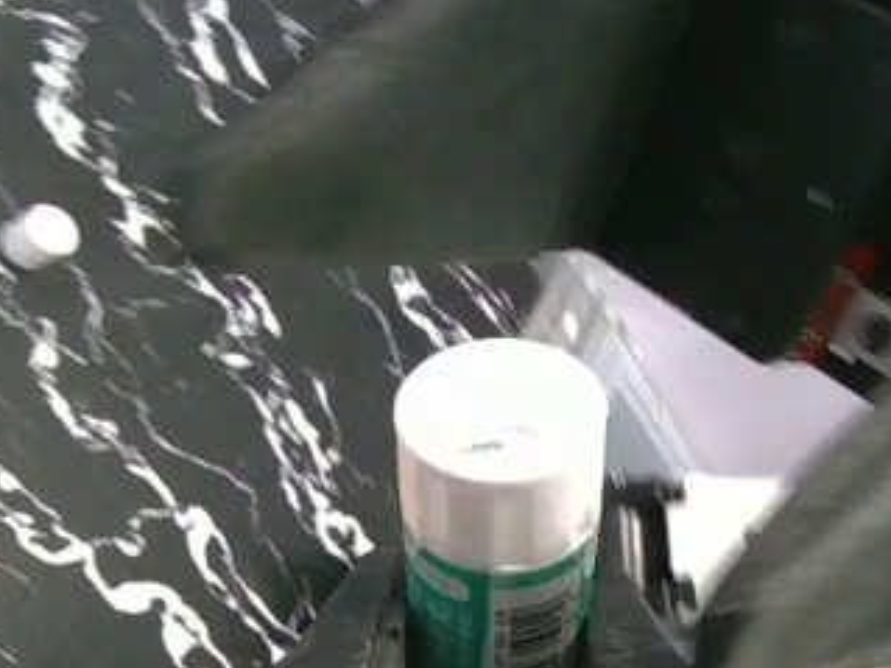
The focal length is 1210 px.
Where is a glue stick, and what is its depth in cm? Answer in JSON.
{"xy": [495, 616], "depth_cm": 11.3}
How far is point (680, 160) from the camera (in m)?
0.18
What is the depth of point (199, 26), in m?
0.60
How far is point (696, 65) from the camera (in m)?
0.17
